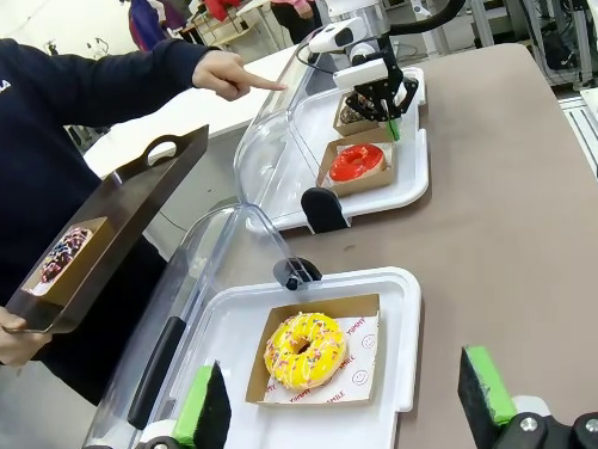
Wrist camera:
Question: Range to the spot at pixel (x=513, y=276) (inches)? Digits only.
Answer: 17.5

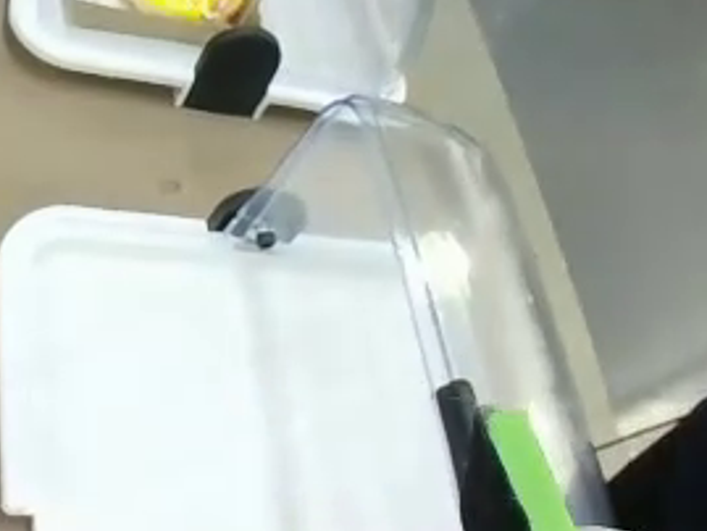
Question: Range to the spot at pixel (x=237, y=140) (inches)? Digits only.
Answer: 25.4

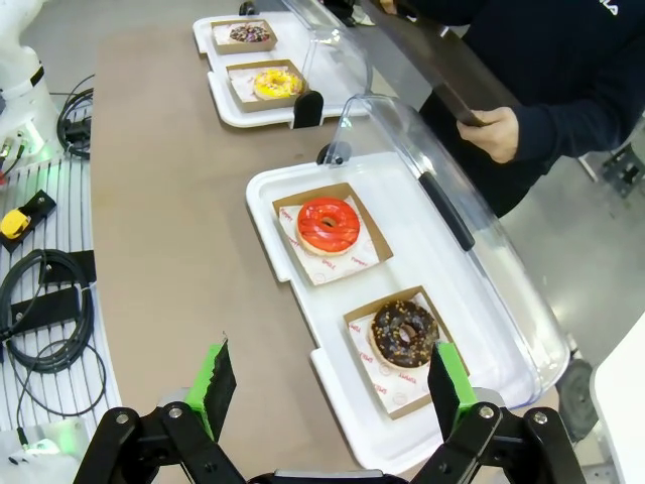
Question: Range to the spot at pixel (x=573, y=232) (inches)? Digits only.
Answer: 79.2

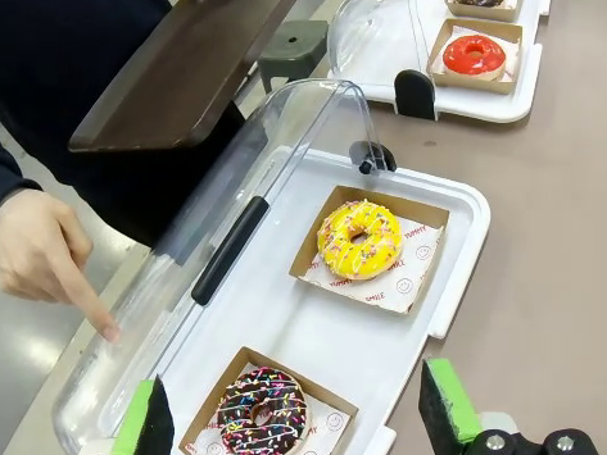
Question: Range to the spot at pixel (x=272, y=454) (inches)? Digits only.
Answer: 15.7

